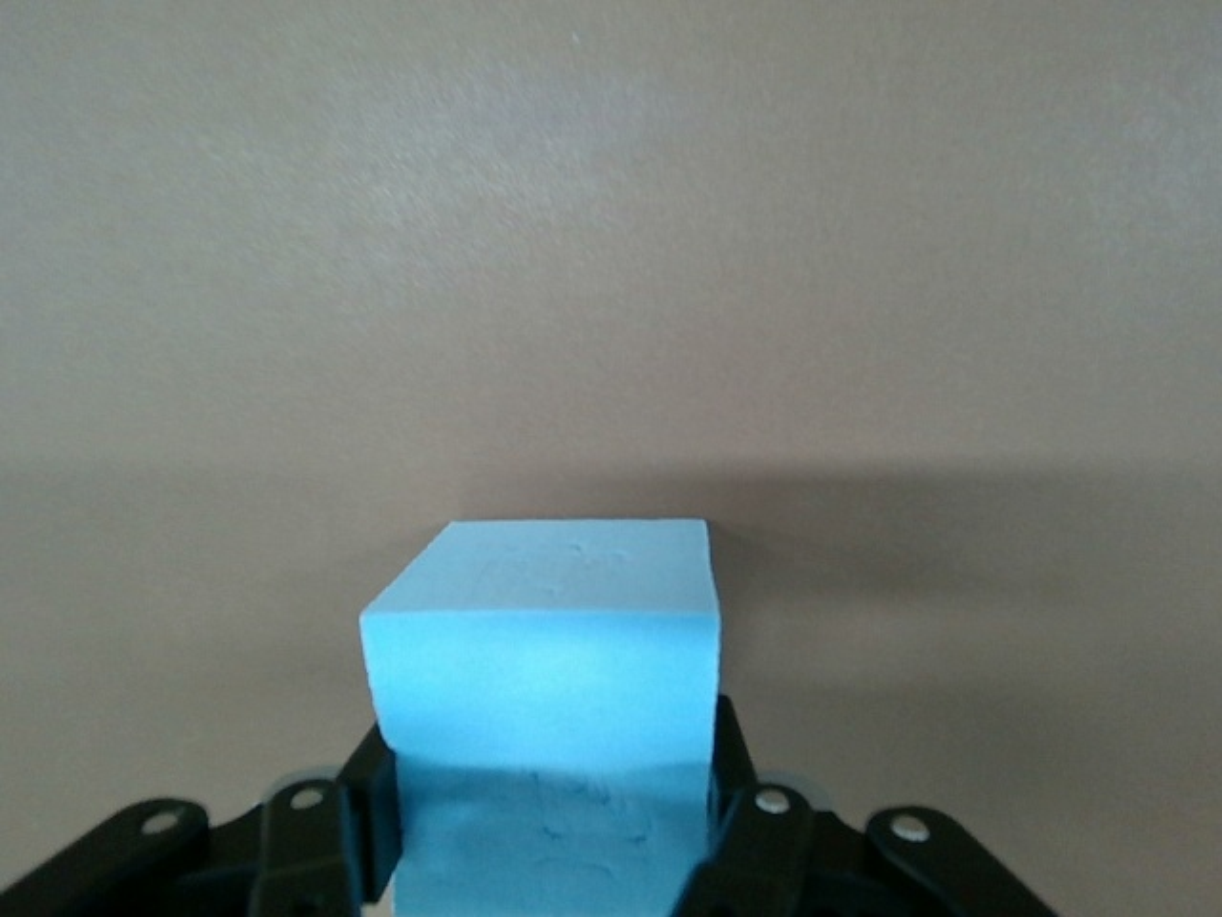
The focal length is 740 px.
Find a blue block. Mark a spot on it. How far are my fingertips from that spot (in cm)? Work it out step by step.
Where the fingertips would meet: pixel (567, 730), depth ≈ 16.4 cm
Blue block: pixel (541, 654), depth ≈ 12.4 cm
Ahead = object depth - fingertip depth = 12.4 - 16.4 = -4.0 cm
Right of the fingertips ≈ -0.2 cm
Down from the fingertips ≈ -2.7 cm
Total distance = √(ahead² + right² + down²) = √((-4.0)² + (-0.2)² + (-2.7)²) = 4.8 cm
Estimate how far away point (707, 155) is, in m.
0.17
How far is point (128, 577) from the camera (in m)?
0.19
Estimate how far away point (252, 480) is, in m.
0.18
